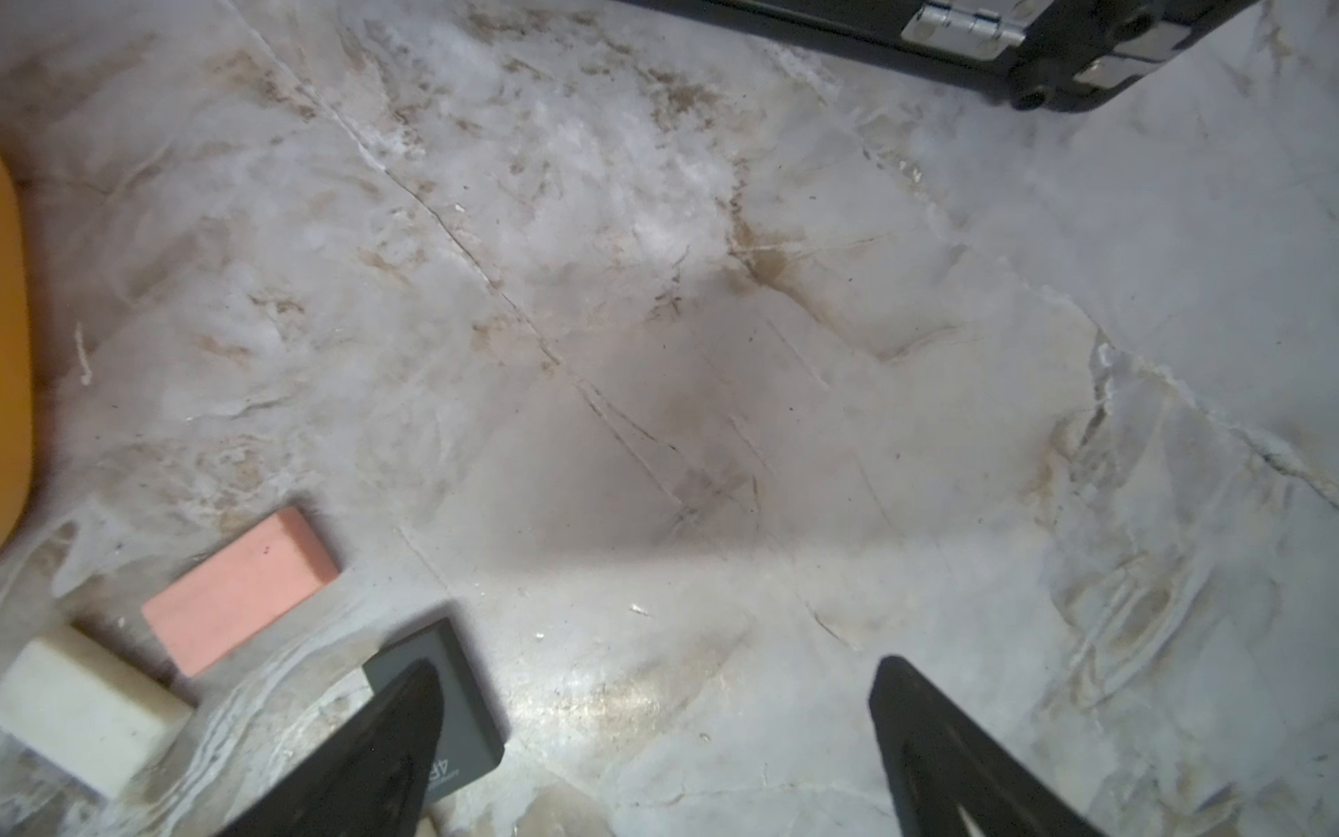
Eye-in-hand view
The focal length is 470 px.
width (the pink eraser)	0.025m
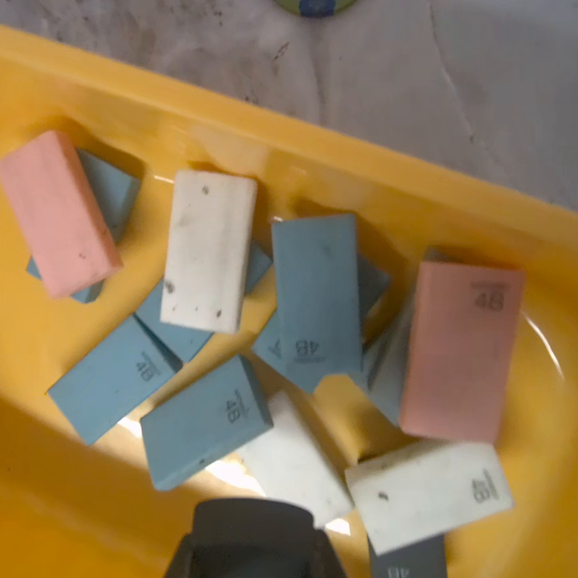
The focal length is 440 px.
width (the blue rectangular eraser)	0.025m
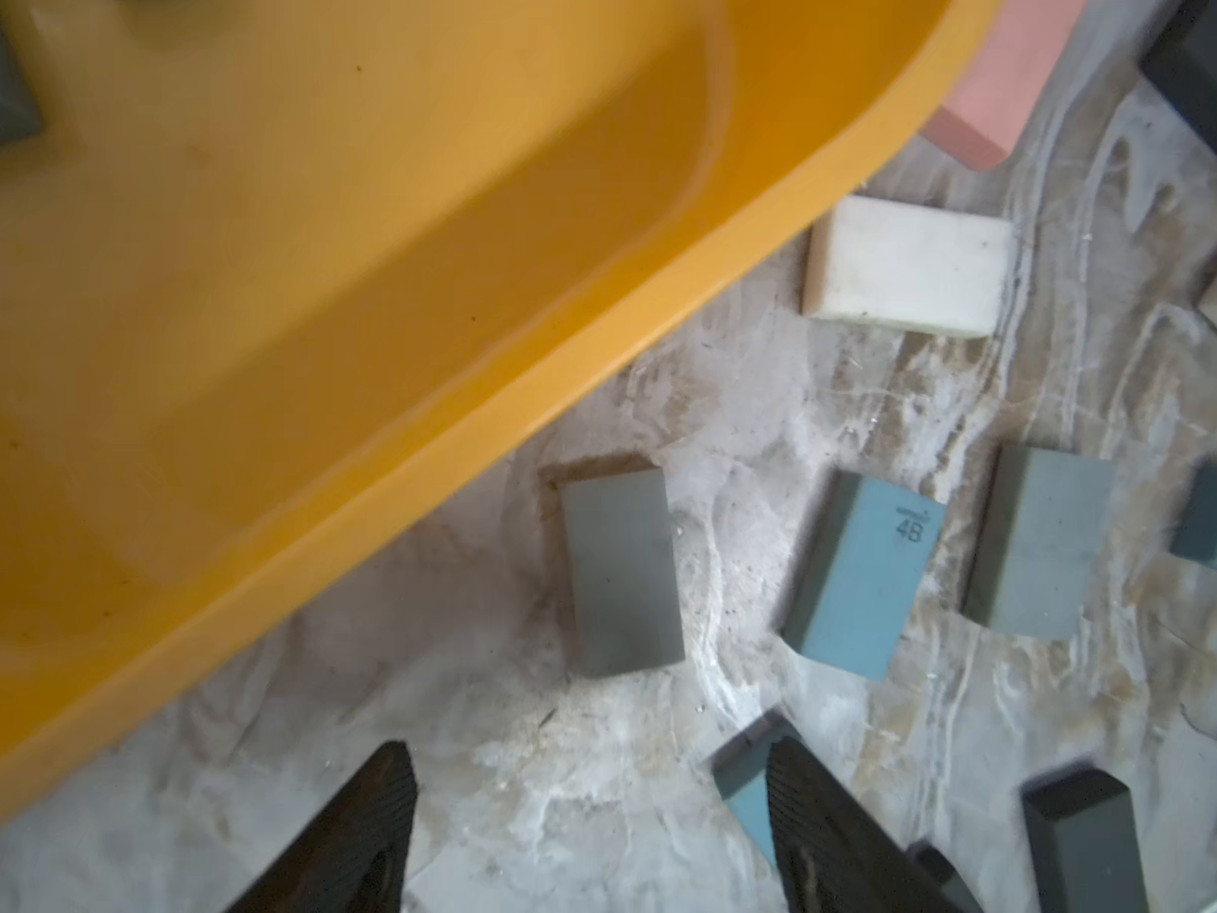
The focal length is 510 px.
width (the grey eraser)	0.024m
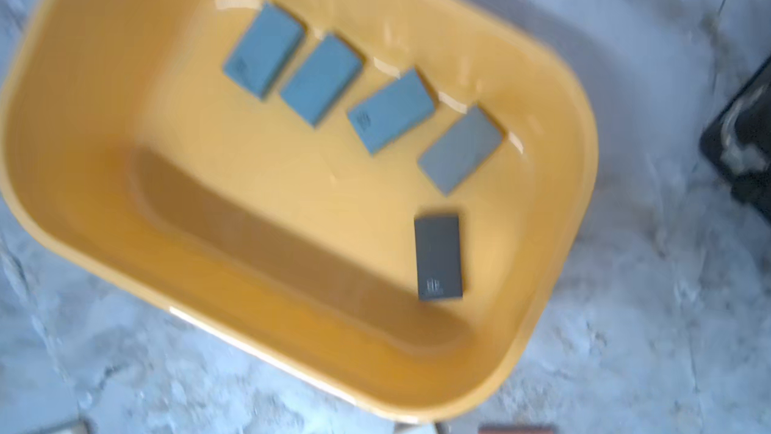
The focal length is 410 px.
width (the black eraser)	0.025m
